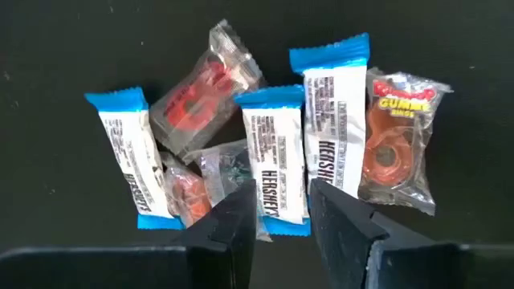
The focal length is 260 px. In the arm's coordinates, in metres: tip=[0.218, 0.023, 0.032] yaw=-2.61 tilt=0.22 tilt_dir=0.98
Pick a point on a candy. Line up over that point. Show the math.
Candy: pixel (273, 152)
Where the gripper would land: (292, 165)
Offset right in the picture: about -0.009 m
Offset up in the picture: about 0.006 m
Picture right, in the arm's axes = (cos(yaw), sin(yaw)) = (cos(-2.61), sin(-2.61)) = (-0.862, -0.507)
Picture up, in the arm's axes = (-sin(yaw), cos(yaw)) = (0.507, -0.862)
Move = offset right * picture right + offset up * picture up = -0.009 * (-0.862, -0.507) + 0.006 * (0.507, -0.862) = (0.011, -0.001) m
Target = tip + move = (0.218, 0.023) + (0.011, -0.001) = (0.229, 0.022) m
Length of the move = sqrt(0.011^2 + (-0.001)^2) = 0.011 m
Lined up to begin with (within 0.02 m)? 0.011 < 0.02, so yes
